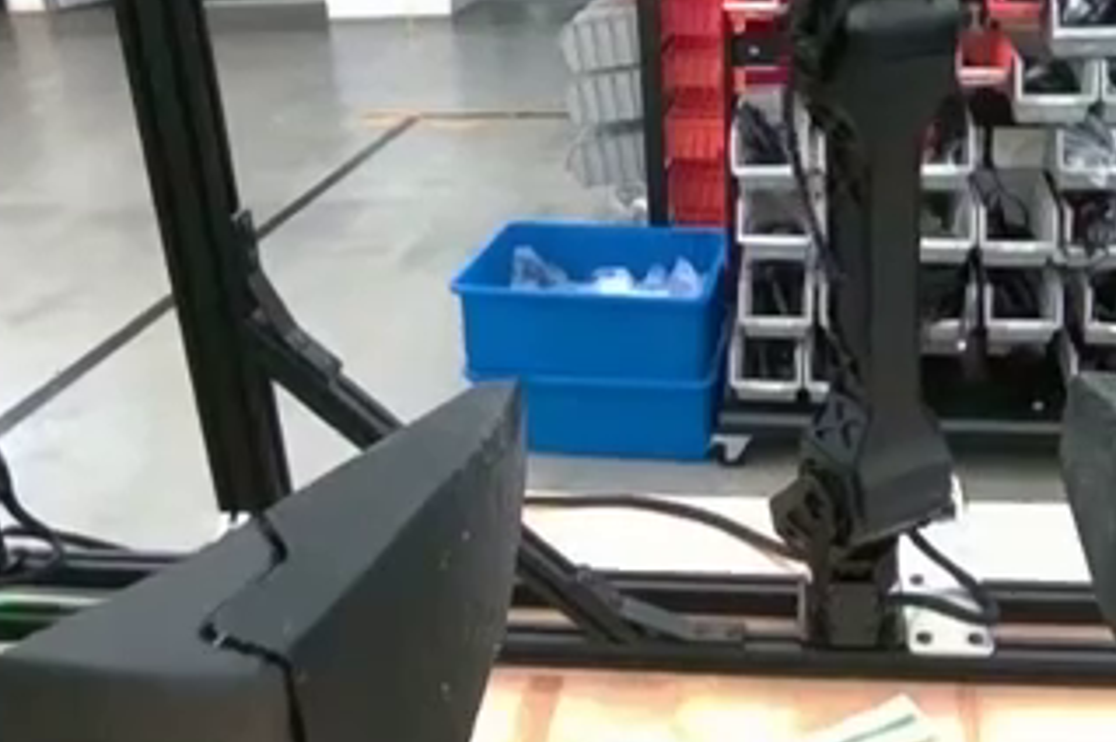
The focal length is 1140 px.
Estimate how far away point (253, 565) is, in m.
0.07
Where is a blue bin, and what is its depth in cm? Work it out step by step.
Pixel: (540, 330)
Endpoints: (459, 299), (721, 305)
Apparent size = √((721 - 459)² + (305 - 299)²) = 262 px
Real size ≈ 54.6 cm
Depth = focal length · real size / apparent size = 1140 · 54.6 / 262 = 237.6 cm
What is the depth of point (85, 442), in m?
2.53
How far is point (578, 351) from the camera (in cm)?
235.6
